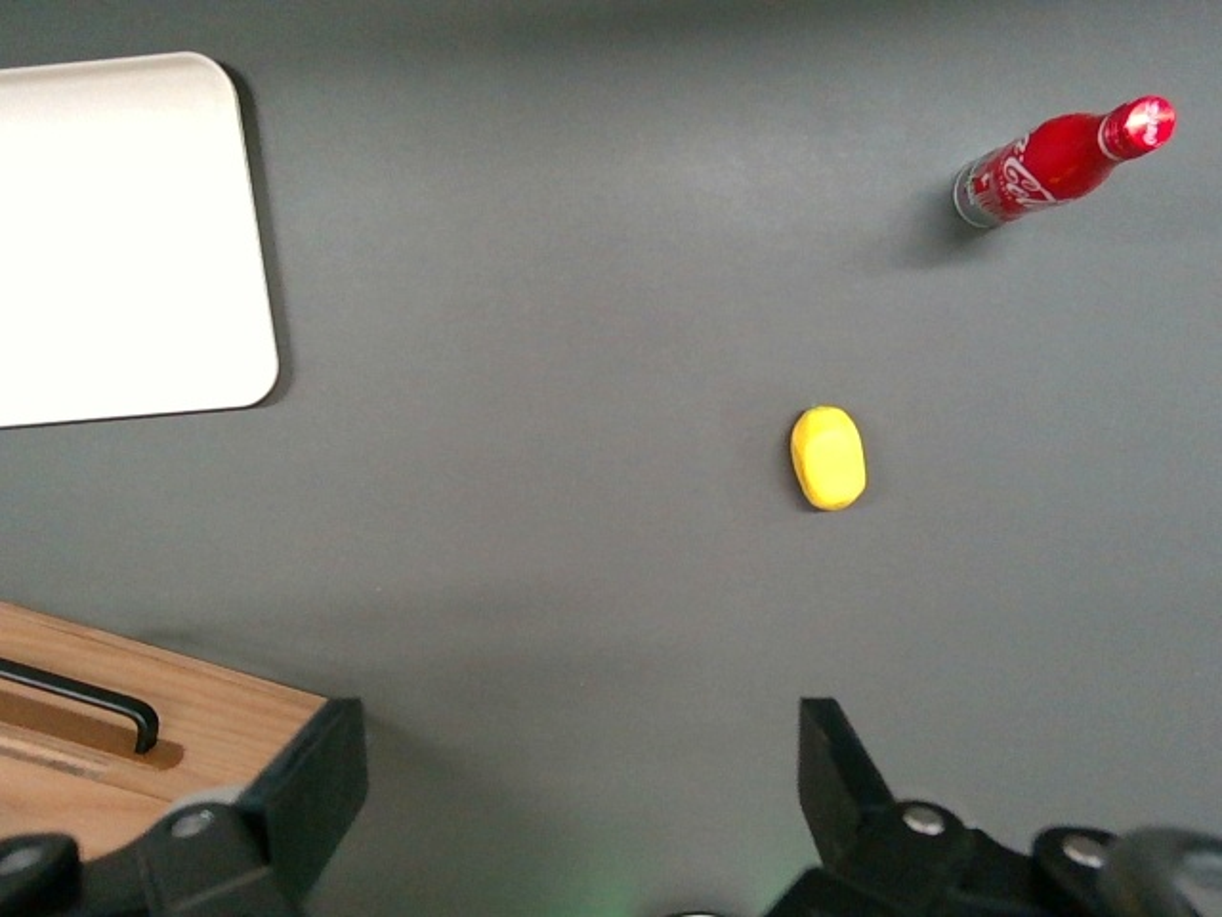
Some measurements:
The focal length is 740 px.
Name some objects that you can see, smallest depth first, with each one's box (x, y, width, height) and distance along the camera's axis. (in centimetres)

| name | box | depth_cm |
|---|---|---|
| red bottle | [953, 96, 223, 133] | 42.4 |
| wooden drawer box | [0, 604, 325, 256] | 48.1 |
| yellow oval object | [790, 405, 77, 105] | 55.1 |
| white tray | [0, 53, 279, 373] | 57.6 |

